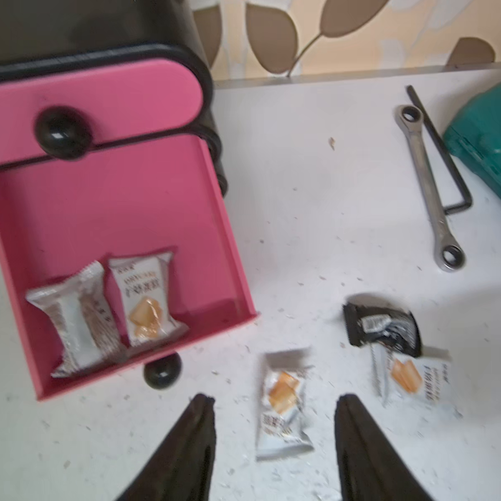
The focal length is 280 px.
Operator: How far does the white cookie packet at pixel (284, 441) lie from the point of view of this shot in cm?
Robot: 24.3
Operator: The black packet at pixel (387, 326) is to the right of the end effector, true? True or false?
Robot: true
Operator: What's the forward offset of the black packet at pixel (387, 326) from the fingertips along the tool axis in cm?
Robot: 14.9
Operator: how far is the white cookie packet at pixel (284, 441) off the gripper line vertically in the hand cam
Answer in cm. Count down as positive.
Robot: 16.1
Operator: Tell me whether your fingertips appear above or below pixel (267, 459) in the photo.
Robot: above
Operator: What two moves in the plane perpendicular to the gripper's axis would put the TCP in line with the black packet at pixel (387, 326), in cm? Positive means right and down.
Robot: (10.8, 9.8)
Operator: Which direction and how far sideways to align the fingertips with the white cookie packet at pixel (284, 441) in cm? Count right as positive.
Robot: 0.7
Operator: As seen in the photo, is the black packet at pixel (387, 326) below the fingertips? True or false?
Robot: false
